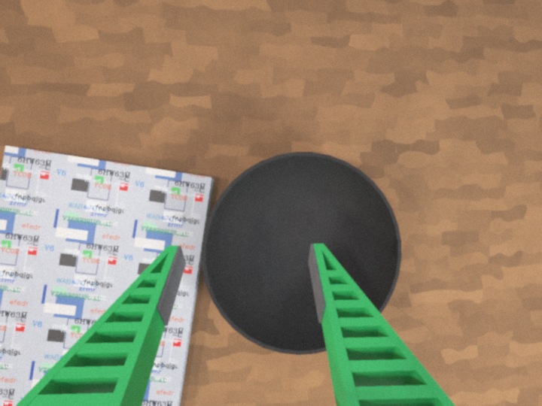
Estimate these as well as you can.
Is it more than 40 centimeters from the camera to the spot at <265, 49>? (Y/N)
N

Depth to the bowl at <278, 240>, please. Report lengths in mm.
249 millimeters

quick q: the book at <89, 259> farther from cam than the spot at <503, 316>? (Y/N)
N

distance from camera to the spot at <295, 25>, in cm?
25.5 centimeters

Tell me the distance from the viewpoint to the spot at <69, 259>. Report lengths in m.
0.222 meters

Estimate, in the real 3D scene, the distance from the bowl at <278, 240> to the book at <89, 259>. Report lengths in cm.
16.2 centimeters

